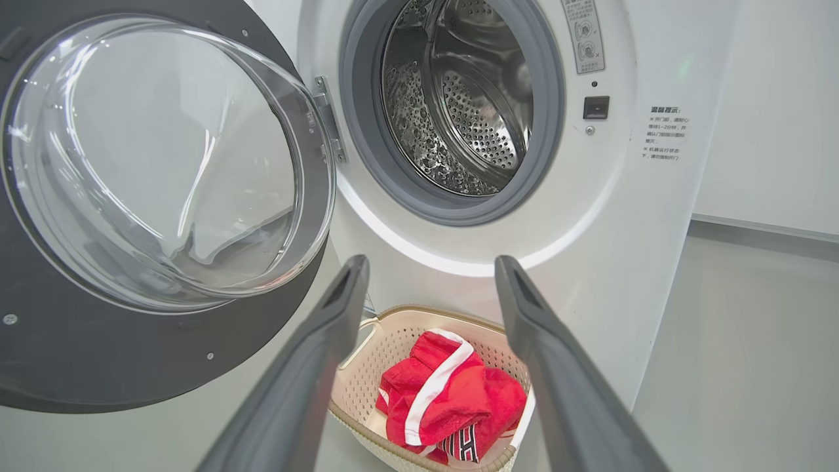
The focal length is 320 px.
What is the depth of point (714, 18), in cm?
20.4
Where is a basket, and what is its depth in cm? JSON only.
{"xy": [403, 322], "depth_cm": 57.8}
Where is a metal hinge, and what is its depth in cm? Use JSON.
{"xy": [322, 94], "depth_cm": 45.0}
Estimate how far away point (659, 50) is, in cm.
23.2
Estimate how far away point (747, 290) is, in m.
0.63
